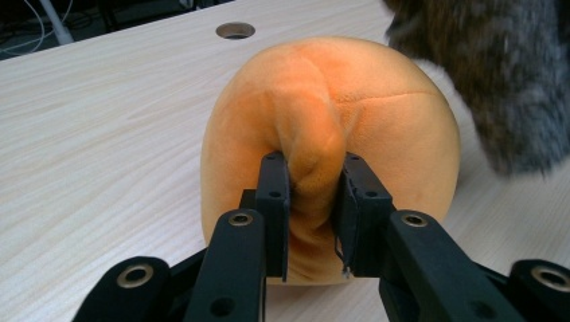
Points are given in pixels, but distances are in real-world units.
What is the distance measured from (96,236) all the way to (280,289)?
0.12 m

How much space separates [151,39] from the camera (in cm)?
34.2

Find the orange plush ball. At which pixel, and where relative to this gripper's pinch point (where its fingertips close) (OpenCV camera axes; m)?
(377, 134), offset (0.021, -0.015, -0.014)

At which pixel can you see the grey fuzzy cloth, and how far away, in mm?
(498, 74), 126 mm

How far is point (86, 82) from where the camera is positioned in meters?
0.28

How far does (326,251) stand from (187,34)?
1.122 feet

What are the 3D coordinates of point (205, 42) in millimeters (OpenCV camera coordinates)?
(-93, -140, 343)

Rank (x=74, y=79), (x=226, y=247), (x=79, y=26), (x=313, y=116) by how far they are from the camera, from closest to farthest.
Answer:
(x=226, y=247), (x=313, y=116), (x=74, y=79), (x=79, y=26)

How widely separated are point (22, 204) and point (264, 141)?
191mm

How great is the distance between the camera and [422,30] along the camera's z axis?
15.4 cm

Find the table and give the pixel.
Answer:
(101, 134)

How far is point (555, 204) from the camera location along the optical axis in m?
0.21

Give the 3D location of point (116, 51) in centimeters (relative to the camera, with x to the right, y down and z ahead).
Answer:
(-18.7, -12.2, 32.2)

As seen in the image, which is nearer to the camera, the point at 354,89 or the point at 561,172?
the point at 354,89

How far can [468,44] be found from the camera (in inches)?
5.12

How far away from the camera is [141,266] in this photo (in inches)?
2.32

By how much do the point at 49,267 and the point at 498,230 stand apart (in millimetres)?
278

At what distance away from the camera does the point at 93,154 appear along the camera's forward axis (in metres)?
0.22

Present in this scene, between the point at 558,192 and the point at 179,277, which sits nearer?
the point at 179,277

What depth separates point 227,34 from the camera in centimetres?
37.6
